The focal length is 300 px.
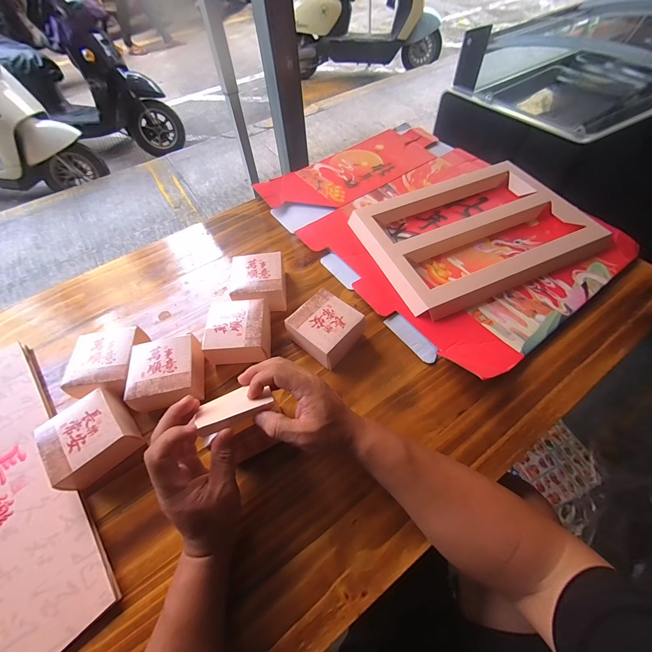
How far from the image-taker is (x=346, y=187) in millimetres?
683

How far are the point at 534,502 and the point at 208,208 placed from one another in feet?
7.168

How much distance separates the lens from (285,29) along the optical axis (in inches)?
30.97

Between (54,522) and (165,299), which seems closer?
(54,522)

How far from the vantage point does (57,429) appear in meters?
0.370

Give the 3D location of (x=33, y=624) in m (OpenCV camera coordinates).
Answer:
(-0.308, 0.314, 0.312)

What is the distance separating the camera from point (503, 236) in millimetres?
583

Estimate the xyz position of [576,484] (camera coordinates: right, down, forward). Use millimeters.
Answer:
(853, 537, 1007)

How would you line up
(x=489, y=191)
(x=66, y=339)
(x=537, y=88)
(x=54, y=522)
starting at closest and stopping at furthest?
1. (x=54, y=522)
2. (x=66, y=339)
3. (x=489, y=191)
4. (x=537, y=88)

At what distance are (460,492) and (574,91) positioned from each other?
2.206 meters

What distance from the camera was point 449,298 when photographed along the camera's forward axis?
0.490 meters

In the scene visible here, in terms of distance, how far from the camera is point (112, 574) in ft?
1.091

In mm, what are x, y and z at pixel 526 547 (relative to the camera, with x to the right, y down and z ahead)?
(187, 206, 275)

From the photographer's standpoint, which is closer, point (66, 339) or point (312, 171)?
point (66, 339)

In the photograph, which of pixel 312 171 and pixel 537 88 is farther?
pixel 537 88

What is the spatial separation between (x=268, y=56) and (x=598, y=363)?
1.058 meters

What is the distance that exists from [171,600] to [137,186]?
8.610 ft

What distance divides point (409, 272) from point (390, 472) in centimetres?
32.5

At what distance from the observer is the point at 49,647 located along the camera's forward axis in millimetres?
302

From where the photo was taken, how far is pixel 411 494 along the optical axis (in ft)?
1.006

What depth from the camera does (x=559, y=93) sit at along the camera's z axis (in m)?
1.595

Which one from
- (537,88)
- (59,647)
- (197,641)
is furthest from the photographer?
(537,88)

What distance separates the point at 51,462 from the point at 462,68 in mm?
1816
